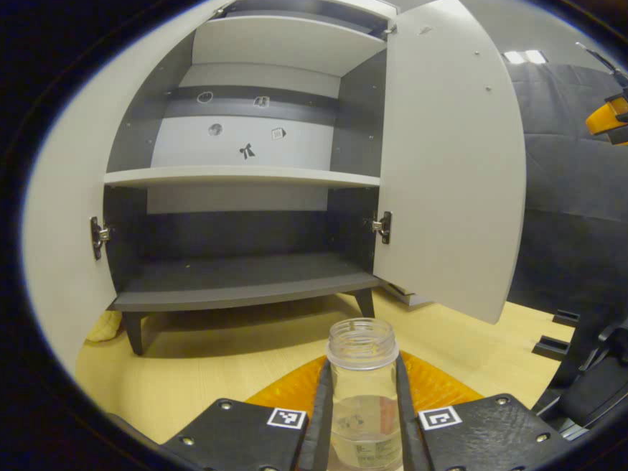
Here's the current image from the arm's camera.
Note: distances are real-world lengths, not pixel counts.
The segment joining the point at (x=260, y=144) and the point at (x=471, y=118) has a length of 49.2 cm.
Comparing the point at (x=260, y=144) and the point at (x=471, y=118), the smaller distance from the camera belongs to the point at (x=471, y=118).
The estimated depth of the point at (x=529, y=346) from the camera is 26.2 cm.
